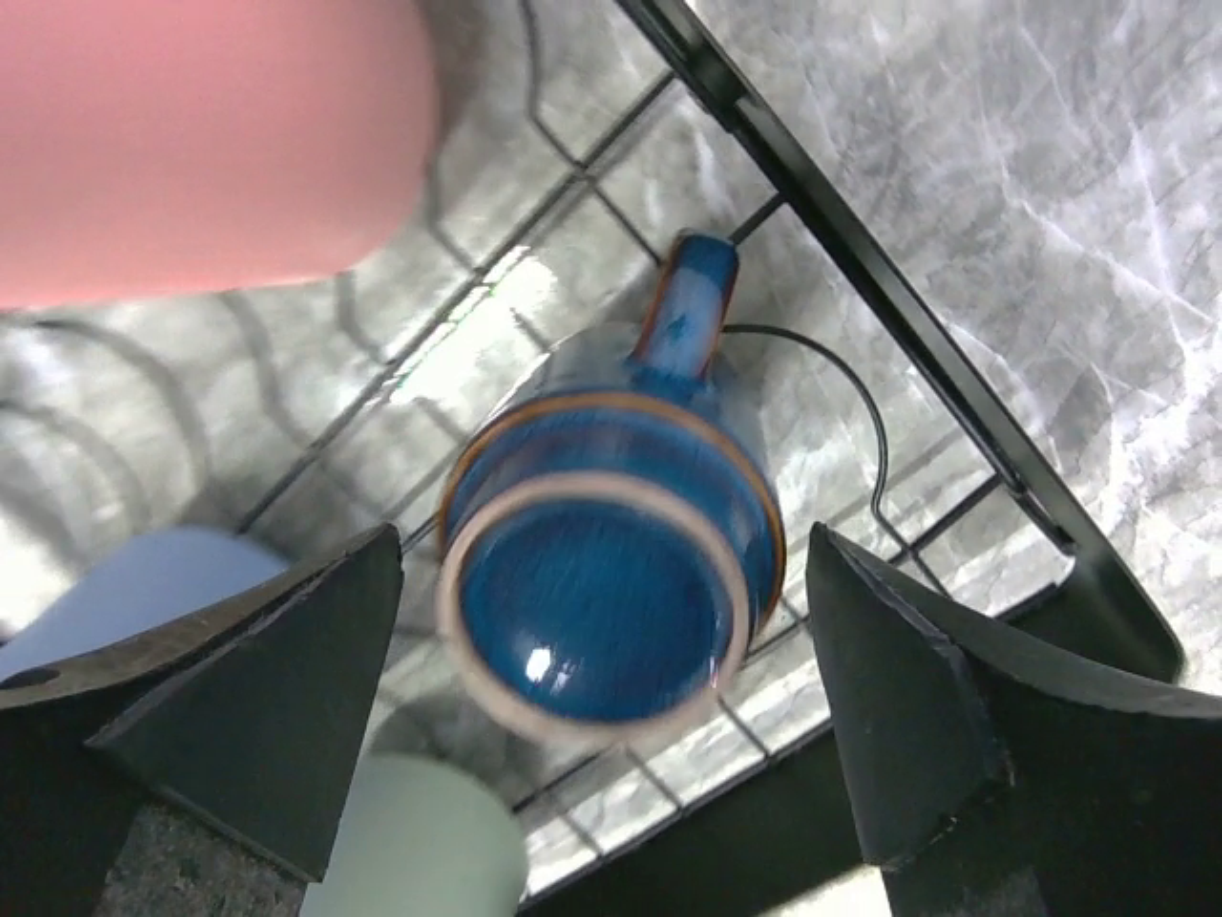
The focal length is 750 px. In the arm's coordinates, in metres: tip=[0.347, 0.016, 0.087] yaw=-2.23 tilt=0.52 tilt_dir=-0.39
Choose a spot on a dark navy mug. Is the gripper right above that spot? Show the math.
Dark navy mug: pixel (608, 583)
Going straight down, the gripper lands at: (599, 547)
Error right in the picture ≈ 0.007 m
Error up in the picture ≈ 0.011 m (measured parallel to the ground, though from here the point appears below the landing spot)
Picture right, in the arm's axes = (cos(yaw), sin(yaw)) = (cos(-2.23), sin(-2.23)) = (-0.612, -0.790)
Picture up, in the arm's axes = (-sin(yaw), cos(yaw)) = (0.790, -0.612)
Move = error right * picture right + error up * picture up = 0.007 * (-0.612, -0.790) + 0.011 * (0.790, -0.612) = (0.004, -0.012) m
Target = tip + move = (0.347, 0.016) + (0.004, -0.012) = (0.351, 0.004) m
Distance to move = sqrt(0.004^2 + (-0.012)^2) = 0.013 m
Lined up (within 0.02 m)? 0.013 < 0.02, so yes
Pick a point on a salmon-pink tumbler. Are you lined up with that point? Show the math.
Salmon-pink tumbler: pixel (197, 144)
Going straight down, the gripper lands at: (599, 547)
Error right in the picture ≈ -0.052 m
Error up in the picture ≈ 0.075 m
Picture right, in the arm's axes = (cos(yaw), sin(yaw)) = (cos(-2.23), sin(-2.23)) = (-0.612, -0.790)
Picture up, in the arm's axes = (-sin(yaw), cos(yaw)) = (0.790, -0.612)
Move = error right * picture right + error up * picture up = -0.052 * (-0.612, -0.790) + 0.075 * (0.790, -0.612) = (0.091, -0.005) m
Target = tip + move = (0.347, 0.016) + (0.091, -0.005) = (0.438, 0.011) m
Distance to move = sqrt(0.091^2 + (-0.005)^2) = 0.091 m
Lined up (within 0.02 m)? 0.091 >= 0.02, so no
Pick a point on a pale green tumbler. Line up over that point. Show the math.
Pale green tumbler: pixel (430, 845)
Going straight down, the gripper lands at: (599, 547)
Error right in the picture ≈ -0.057 m
Error up in the picture ≈ -0.115 m
Picture right, in the arm's axes = (cos(yaw), sin(yaw)) = (cos(-2.23), sin(-2.23)) = (-0.612, -0.790)
Picture up, in the arm's axes = (-sin(yaw), cos(yaw)) = (0.790, -0.612)
Move = error right * picture right + error up * picture up = -0.057 * (-0.612, -0.790) + (-0.115) * (0.790, -0.612) = (-0.056, 0.115) m
Target = tip + move = (0.347, 0.016) + (-0.056, 0.115) = (0.291, 0.131) m
Distance to move = sqrt((-0.056)^2 + 0.115^2) = 0.128 m
Lined up before the move (within 0.02 m)? 0.128 >= 0.02, so no
